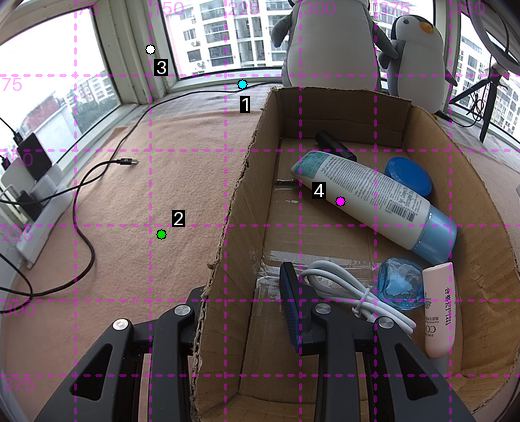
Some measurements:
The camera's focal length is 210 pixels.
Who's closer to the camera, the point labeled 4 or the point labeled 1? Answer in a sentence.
The point labeled 4 is in front.
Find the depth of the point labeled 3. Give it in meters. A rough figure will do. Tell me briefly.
Estimated at 0.34 m.
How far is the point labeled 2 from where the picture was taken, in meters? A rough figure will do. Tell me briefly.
About 0.16 m.
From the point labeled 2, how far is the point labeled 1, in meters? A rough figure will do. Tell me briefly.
Just about 0.39 m.
